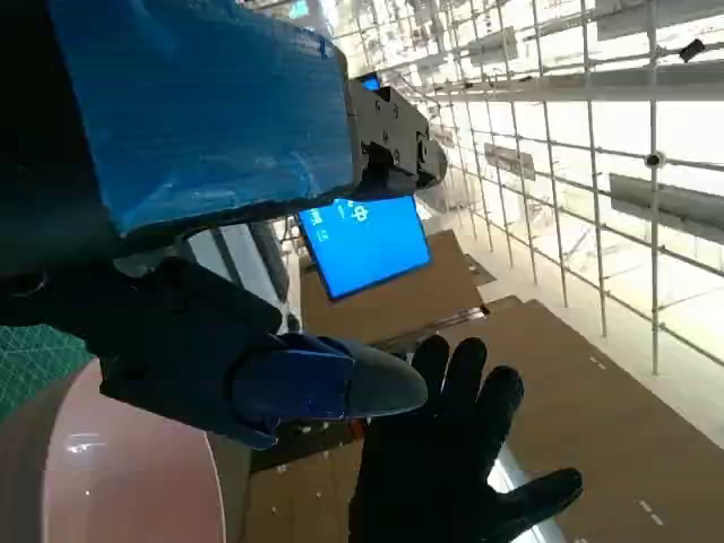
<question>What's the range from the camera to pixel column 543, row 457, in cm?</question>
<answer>229.4cm</answer>
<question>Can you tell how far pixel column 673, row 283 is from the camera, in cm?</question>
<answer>314.0cm</answer>
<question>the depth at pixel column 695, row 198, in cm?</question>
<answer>276.4cm</answer>
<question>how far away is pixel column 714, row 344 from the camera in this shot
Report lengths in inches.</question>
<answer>112.8in</answer>
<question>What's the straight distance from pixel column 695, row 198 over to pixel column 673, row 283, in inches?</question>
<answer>26.5in</answer>
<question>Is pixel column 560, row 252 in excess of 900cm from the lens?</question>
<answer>no</answer>
